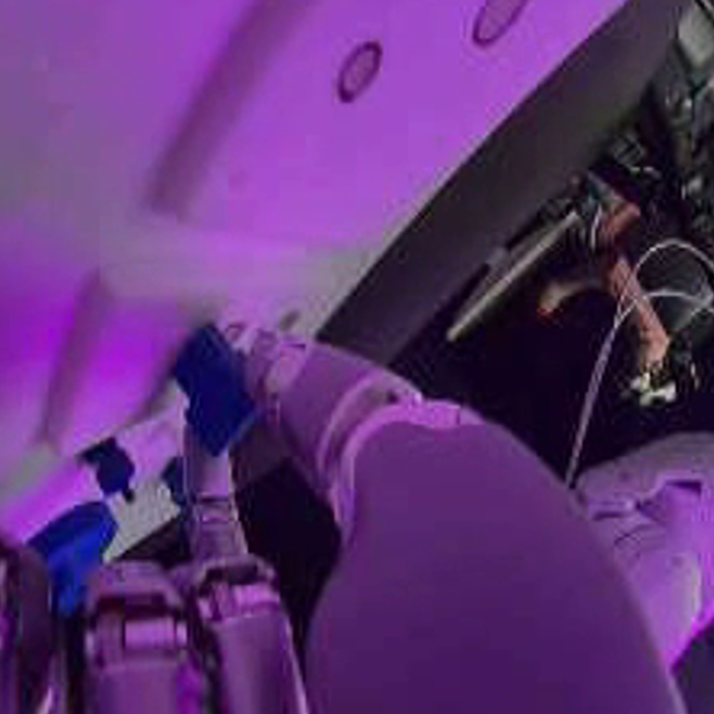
Seen from the camera, the spot at pixel 213,94 lies at a depth of 3.1 inches.
The distance between the lens and the spot at pixel 69,316 is 3.4 inches.
The segment joining the spot at pixel 673,197 and the spot at pixel 262,252 has a length of 23.3 inches.
Straight-line distance, the spot at pixel 426,172 to the spot at pixel 69,316: 5.4 inches.
